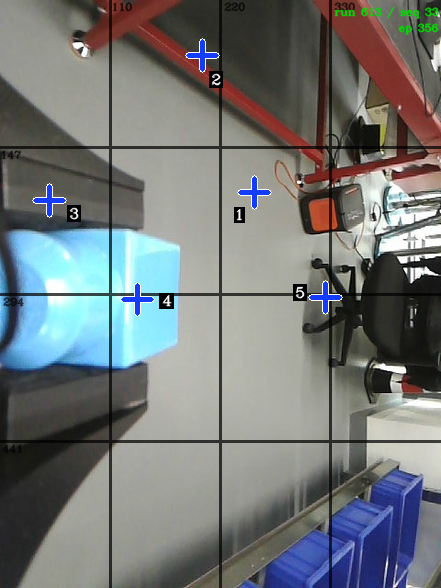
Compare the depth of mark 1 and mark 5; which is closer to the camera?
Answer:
mark 1
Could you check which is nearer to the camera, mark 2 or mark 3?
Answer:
mark 3
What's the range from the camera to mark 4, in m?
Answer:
0.099m
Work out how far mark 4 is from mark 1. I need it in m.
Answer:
2.061m
